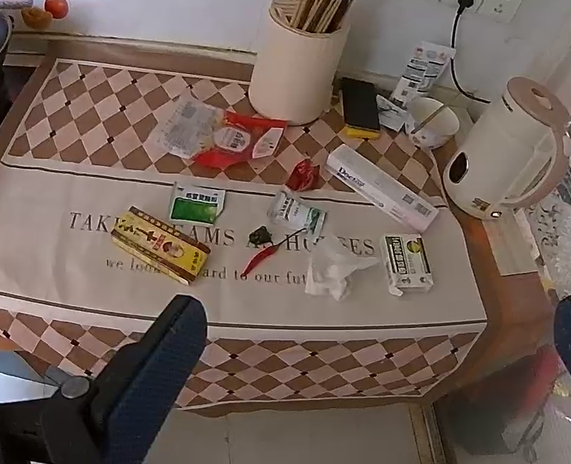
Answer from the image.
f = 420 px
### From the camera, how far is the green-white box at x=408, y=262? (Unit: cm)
60.1 cm.

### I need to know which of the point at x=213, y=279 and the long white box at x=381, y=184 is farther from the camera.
Looks like the long white box at x=381, y=184.

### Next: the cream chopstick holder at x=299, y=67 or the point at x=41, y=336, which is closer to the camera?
the point at x=41, y=336

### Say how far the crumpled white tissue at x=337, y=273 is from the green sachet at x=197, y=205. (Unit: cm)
Around 22.5 cm.

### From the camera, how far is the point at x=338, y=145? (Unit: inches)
It's roughly 28.5 in from the lens.

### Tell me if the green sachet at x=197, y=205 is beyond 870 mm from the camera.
no

